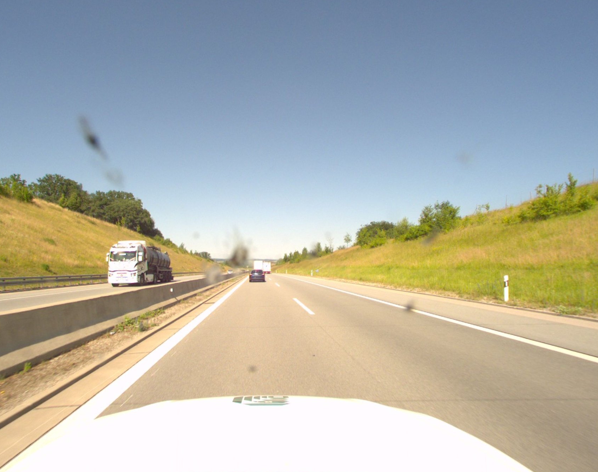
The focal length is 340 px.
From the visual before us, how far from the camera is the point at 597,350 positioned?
21.8 ft

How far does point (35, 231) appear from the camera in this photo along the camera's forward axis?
1635 inches

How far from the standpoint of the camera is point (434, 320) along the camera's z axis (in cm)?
1006

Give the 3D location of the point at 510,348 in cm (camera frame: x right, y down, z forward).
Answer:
(383, 206, 671)

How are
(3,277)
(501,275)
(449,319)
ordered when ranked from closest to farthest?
(449,319), (501,275), (3,277)

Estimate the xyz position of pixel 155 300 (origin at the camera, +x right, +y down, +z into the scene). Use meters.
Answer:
(-5.08, 2.23, 11.37)

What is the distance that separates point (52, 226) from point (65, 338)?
58.2 meters

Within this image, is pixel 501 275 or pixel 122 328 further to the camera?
pixel 501 275

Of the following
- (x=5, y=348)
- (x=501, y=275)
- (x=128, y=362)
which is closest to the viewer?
(x=5, y=348)

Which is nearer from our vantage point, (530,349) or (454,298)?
(530,349)

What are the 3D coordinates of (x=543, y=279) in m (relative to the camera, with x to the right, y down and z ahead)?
(10.27, 1.93, 16.04)

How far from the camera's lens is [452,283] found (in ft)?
69.3

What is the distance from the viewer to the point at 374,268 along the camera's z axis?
40682 millimetres

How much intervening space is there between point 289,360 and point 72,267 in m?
38.8

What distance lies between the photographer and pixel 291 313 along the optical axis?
1122 cm

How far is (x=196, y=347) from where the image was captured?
6304 millimetres

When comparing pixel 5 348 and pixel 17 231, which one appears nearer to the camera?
pixel 5 348

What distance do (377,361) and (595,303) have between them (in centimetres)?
1007

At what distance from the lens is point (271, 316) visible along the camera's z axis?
10511mm

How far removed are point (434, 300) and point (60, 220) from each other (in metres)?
72.4

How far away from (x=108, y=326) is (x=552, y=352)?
8780 millimetres

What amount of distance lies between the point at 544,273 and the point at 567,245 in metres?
4.02

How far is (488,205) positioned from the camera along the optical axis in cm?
3789
